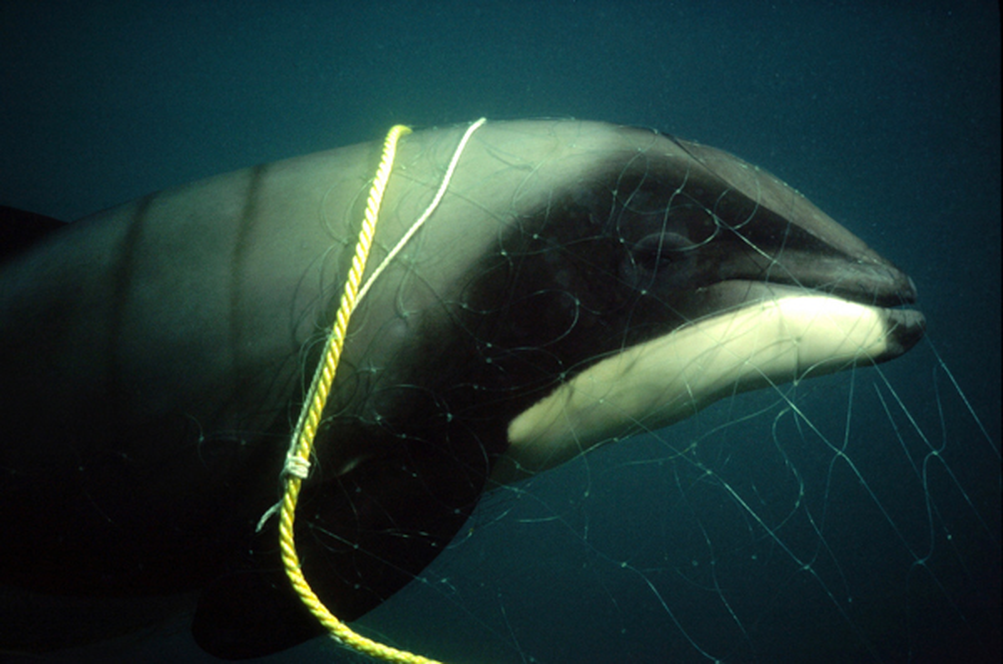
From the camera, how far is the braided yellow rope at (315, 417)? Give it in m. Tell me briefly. Roughly 0.442 m.
